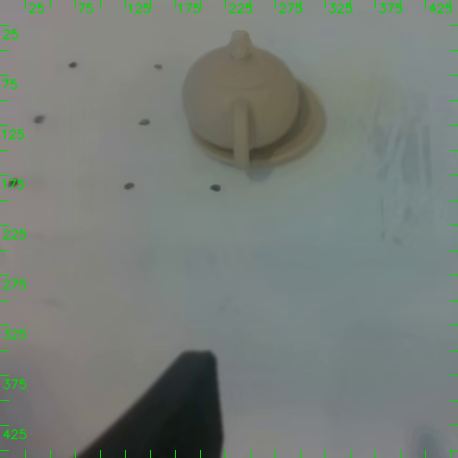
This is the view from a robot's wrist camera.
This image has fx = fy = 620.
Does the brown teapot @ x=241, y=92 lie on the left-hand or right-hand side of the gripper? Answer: left
